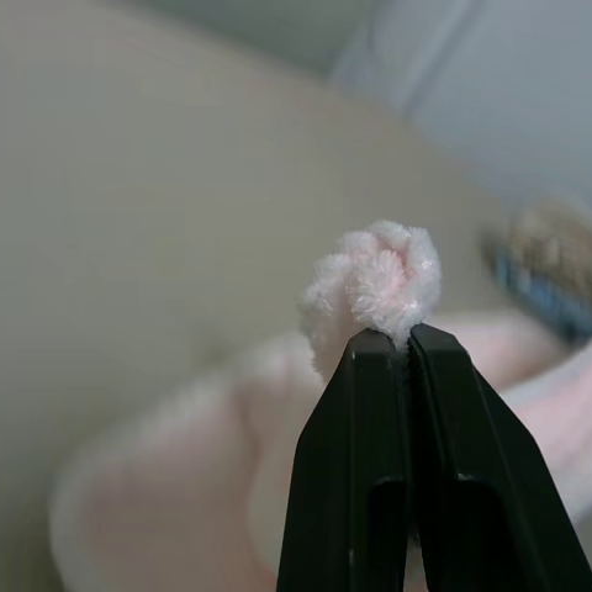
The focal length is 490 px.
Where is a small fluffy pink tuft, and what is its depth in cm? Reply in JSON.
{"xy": [380, 284], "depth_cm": 9.6}
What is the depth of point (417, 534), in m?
0.069
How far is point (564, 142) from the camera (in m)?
0.856
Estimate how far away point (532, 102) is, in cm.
86.8
